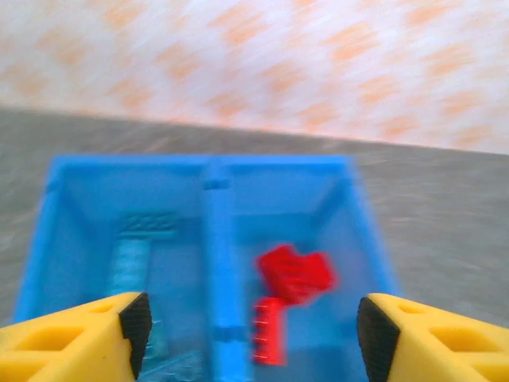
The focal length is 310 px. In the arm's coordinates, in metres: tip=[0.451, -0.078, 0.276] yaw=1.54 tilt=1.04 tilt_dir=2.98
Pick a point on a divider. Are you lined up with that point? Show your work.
Divider: pixel (221, 255)
Spot straight below the gripper: (199, 365)
Error right in the picture ≈ 0.005 m
Error up in the picture ≈ 0.078 m
Picture right, in the arm's axes = (cos(yaw), sin(yaw)) = (cos(1.54), sin(1.54)) = (0.031, 1.000)
Picture up, in the arm's axes = (-sin(yaw), cos(yaw)) = (-1.000, 0.031)
Move = error right × picture right + error up × picture up = 0.005 × (0.031, 1.000) + 0.078 × (-1.000, 0.031) = (-0.078, 0.007) m
New position = tip + move = (0.451, -0.078) + (-0.078, 0.007) = (0.373, -0.071) m
Distance to move = √((-0.078)² + 0.007²) = 0.078 m
Lined up (within 0.02 m)? 0.078 ≥ 0.02, so no
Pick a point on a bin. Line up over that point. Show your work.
Bin: pixel (200, 166)
Spot straight below the gripper: (199, 365)
Error right in the picture ≈ -0.021 m
Error up in the picture ≈ 0.171 m
Picture right, in the arm's axes = (cos(yaw), sin(yaw)) = (cos(1.54), sin(1.54)) = (0.031, 1.000)
Picture up, in the arm's axes = (-sin(yaw), cos(yaw)) = (-1.000, 0.031)
Move = error right × picture right + error up × picture up = -0.021 × (0.031, 1.000) + 0.171 × (-1.000, 0.031) = (-0.172, -0.016) m
New position = tip + move = (0.451, -0.078) + (-0.172, -0.016) = (0.279, -0.094) m
Distance to move = √((-0.172)² + (-0.016)²) = 0.173 m
Lined up before moving (within 0.02 m)? 0.173 ≥ 0.02, so no
